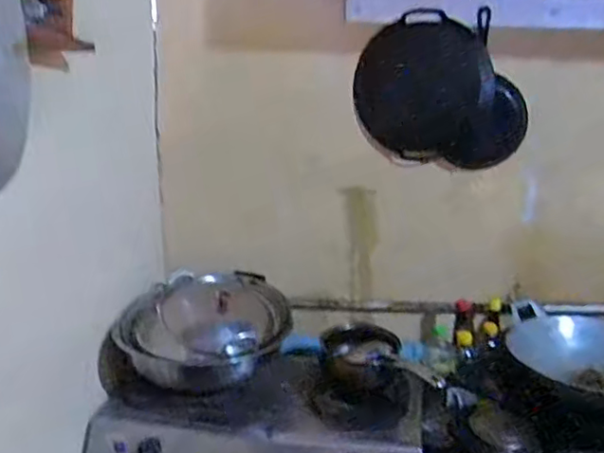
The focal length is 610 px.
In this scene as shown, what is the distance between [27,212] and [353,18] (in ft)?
3.134

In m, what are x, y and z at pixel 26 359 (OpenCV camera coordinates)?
(-0.707, 0.341, 1.638)

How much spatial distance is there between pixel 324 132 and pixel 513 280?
0.624m

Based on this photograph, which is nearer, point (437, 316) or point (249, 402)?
point (249, 402)

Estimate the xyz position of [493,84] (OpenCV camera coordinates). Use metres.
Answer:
(0.456, -0.338, 1.420)

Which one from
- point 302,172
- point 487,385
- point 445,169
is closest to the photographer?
point 487,385

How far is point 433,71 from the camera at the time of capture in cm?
149.0

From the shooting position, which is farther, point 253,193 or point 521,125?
point 253,193

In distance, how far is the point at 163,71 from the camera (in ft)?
5.382

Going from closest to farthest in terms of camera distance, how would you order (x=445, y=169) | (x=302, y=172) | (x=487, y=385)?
(x=487, y=385) → (x=445, y=169) → (x=302, y=172)

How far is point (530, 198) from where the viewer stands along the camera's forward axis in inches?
60.92

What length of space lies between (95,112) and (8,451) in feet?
2.883

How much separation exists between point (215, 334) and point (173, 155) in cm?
56.0

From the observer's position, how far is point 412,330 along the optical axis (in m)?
1.599

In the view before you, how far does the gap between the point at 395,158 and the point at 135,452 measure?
913 mm

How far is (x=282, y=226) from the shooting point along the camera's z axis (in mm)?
1709

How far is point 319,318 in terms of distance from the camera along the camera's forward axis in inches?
67.46

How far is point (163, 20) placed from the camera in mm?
1607

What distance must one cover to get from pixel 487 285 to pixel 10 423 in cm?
125.3

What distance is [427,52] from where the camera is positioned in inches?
58.52

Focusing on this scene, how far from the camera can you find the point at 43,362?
1659 millimetres

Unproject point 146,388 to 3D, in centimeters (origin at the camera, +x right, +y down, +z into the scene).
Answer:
(-33.1, 34.5, 134.7)
